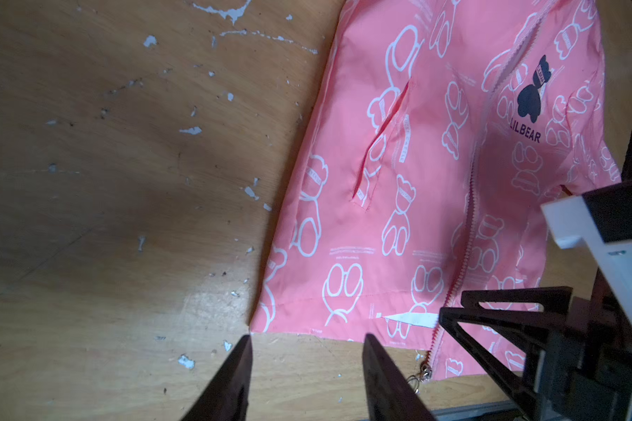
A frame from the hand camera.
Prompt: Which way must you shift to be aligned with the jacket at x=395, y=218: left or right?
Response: right

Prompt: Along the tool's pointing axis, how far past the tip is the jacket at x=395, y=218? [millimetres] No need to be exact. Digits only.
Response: 115

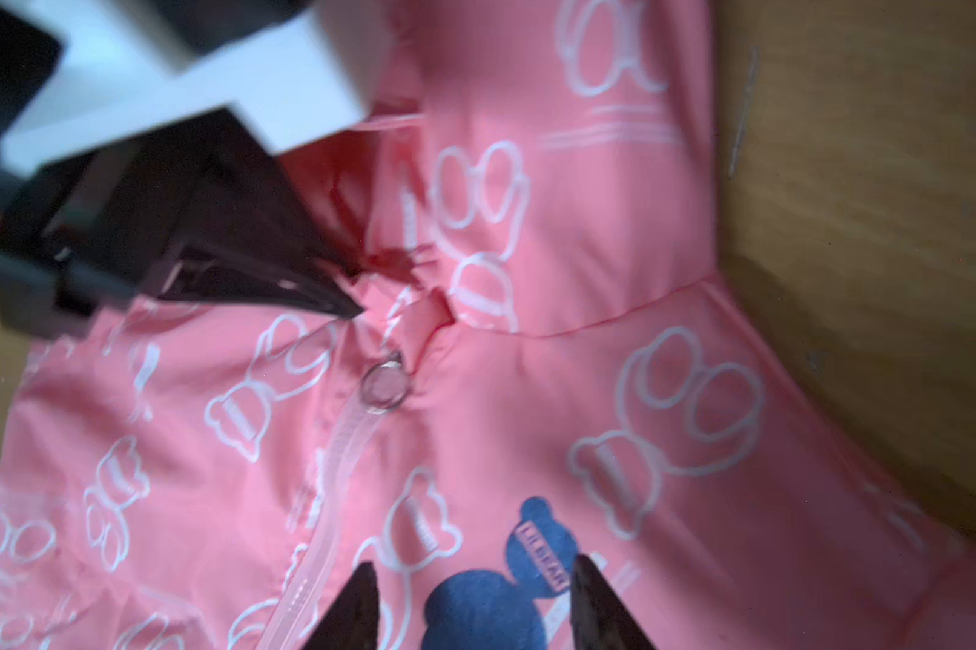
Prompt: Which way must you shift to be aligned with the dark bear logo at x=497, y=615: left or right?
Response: right

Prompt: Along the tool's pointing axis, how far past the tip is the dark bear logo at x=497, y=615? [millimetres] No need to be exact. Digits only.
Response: 29

